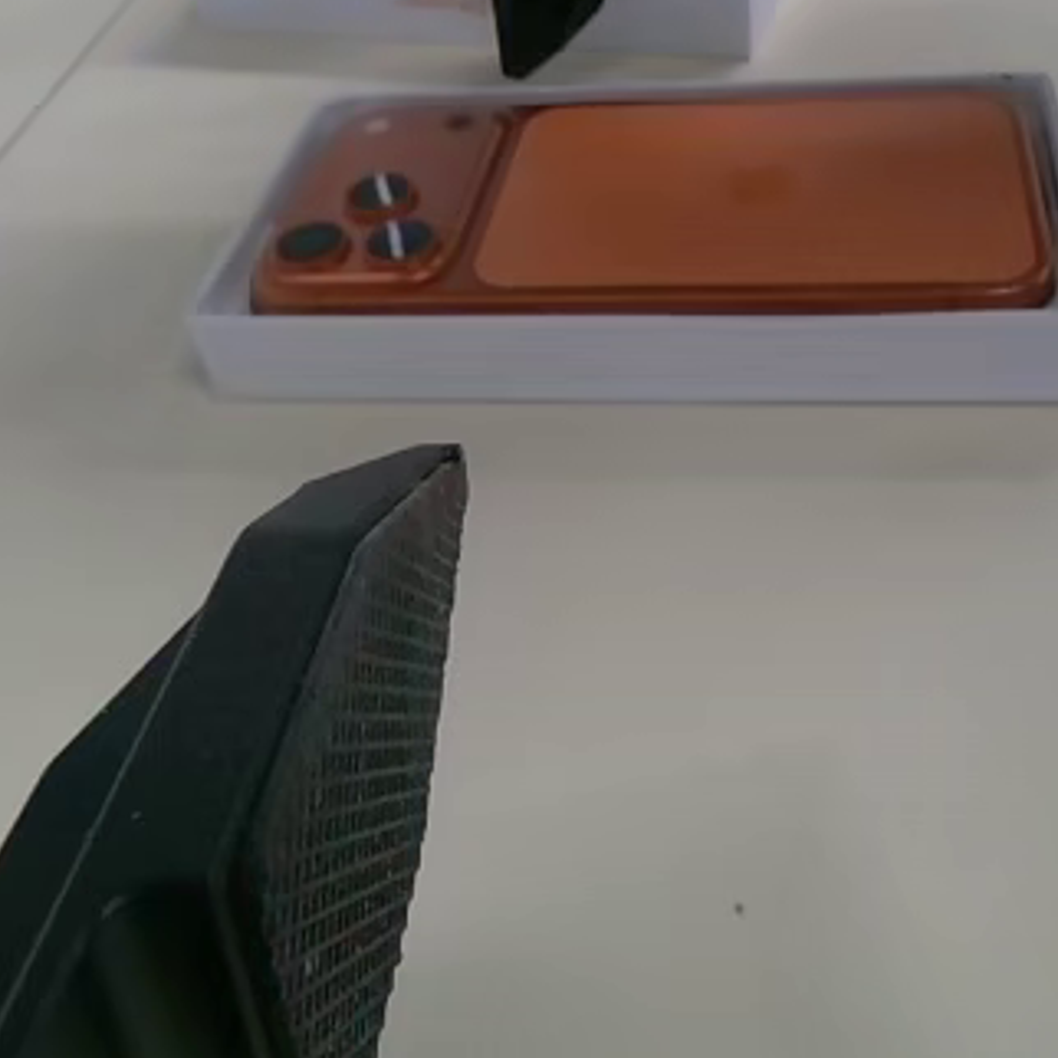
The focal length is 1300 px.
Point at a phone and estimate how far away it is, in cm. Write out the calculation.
Location: (885, 202)
Edge pixels: (286, 206), (1045, 197)
Apparent span = √((1045 − 286)² + (206 − 197)²) = 759 px
Actual span ≈ 15.4 cm
Depth = focal length × actual span / apparent span = 1300 × 15.4 / 759 = 26.4 cm
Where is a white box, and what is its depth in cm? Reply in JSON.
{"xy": [1033, 353], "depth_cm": 23.3}
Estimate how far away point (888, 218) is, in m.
0.251
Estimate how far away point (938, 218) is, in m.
0.249
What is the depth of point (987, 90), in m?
0.284
